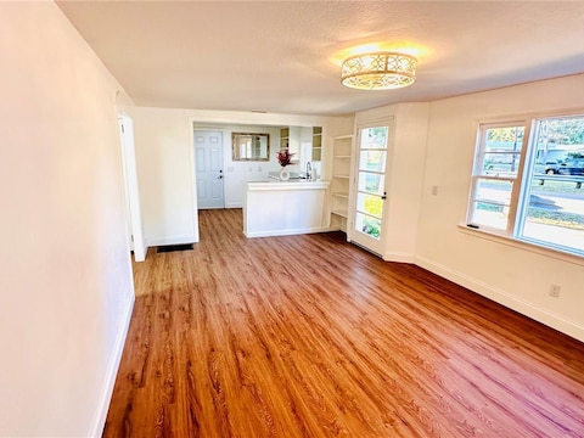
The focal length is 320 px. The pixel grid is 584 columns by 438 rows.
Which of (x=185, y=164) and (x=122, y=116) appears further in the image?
(x=185, y=164)

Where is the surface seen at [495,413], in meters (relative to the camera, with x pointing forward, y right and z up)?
(1.92, 1.22, -1.16)

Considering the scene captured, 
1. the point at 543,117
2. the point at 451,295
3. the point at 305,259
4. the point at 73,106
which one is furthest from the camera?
the point at 305,259

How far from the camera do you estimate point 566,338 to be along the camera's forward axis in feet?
8.87

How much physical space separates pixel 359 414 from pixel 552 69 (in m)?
2.87

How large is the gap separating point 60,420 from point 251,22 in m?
1.99

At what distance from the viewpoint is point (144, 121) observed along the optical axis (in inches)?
184

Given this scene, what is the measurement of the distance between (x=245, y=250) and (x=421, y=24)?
12.9 ft

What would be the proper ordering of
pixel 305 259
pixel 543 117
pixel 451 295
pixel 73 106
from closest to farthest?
pixel 73 106 → pixel 543 117 → pixel 451 295 → pixel 305 259

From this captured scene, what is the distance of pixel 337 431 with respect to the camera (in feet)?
5.83

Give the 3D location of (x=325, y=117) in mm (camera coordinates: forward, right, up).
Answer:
(5749, 597, 1826)

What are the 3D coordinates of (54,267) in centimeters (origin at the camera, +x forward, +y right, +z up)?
(129, -96, -19)

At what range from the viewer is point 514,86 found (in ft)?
10.0

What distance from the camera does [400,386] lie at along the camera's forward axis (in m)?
2.13

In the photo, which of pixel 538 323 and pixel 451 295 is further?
pixel 451 295

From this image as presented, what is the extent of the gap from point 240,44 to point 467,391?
8.68 feet

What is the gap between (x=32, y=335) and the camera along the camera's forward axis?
3.53ft

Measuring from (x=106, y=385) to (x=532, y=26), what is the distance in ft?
10.3

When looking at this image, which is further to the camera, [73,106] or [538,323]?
[538,323]

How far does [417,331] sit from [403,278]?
124 cm

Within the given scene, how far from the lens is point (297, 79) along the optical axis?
287 cm

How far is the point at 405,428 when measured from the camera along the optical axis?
1.80 metres

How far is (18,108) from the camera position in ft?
3.52
